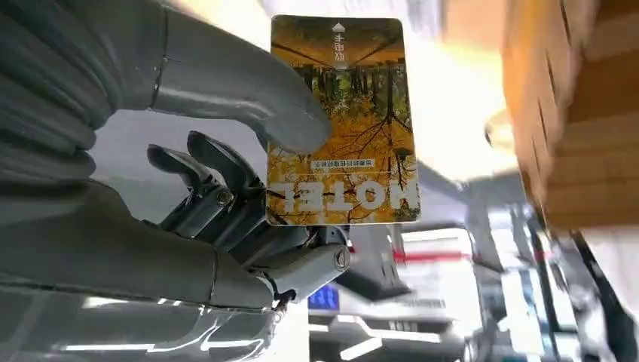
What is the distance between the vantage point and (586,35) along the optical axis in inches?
4.39

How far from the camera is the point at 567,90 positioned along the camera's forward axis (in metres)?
0.133

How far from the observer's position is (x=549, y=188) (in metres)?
0.177

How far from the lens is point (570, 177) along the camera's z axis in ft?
0.563

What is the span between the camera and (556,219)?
0.196 m

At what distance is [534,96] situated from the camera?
0.170 m

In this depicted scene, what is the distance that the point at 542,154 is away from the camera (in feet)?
0.568

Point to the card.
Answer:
(342, 121)

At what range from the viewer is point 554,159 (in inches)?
6.30
